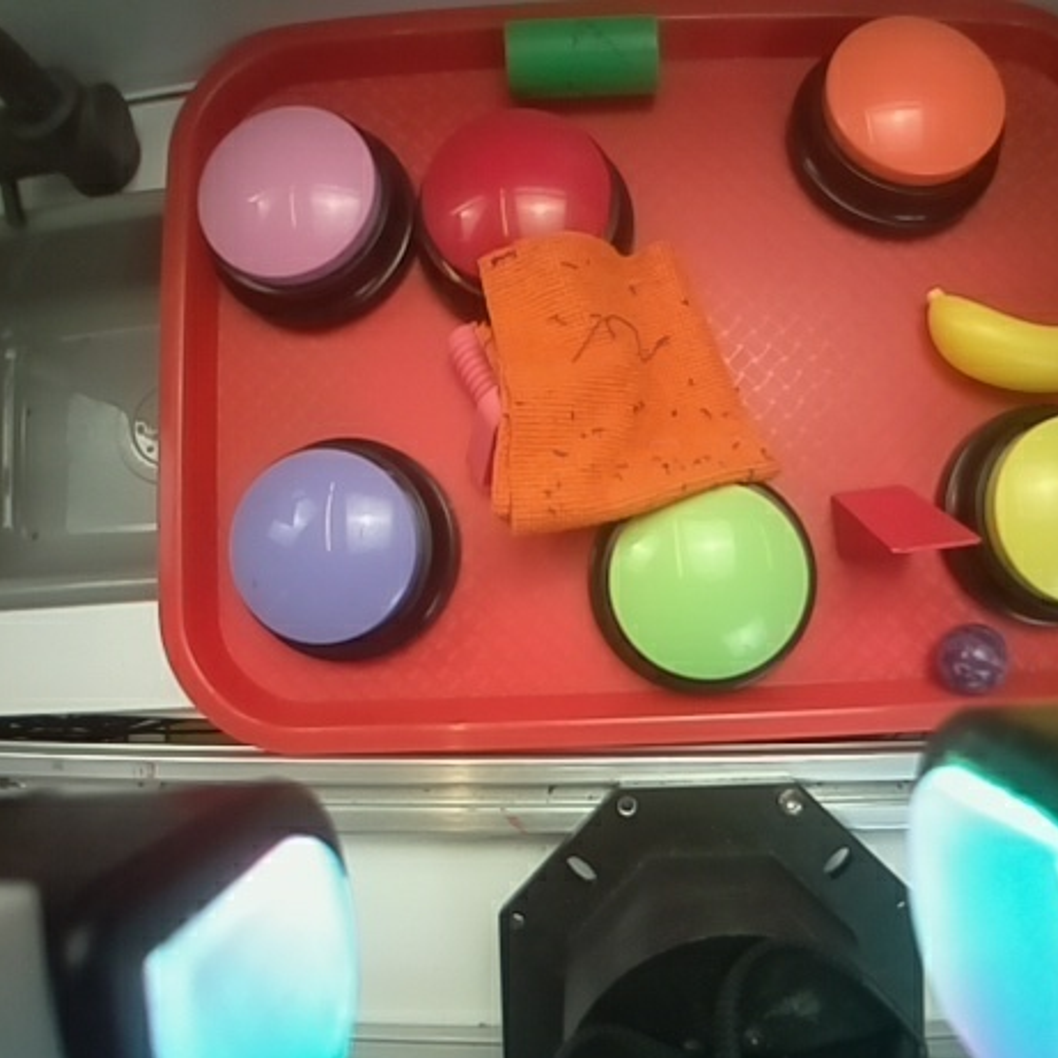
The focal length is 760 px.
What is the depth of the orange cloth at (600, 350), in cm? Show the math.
True size ≈ 10.1 cm
Edge pixels: (571, 232), (642, 514)
Size in the image = √((642 - 571)² + (514 - 232)²) = 291 px
Depth = focal length × true size / size in the image = 760 × 10.1 / 291 = 26.4 cm
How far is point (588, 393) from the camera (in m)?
0.256
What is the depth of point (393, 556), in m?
0.265
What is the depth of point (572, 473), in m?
0.252
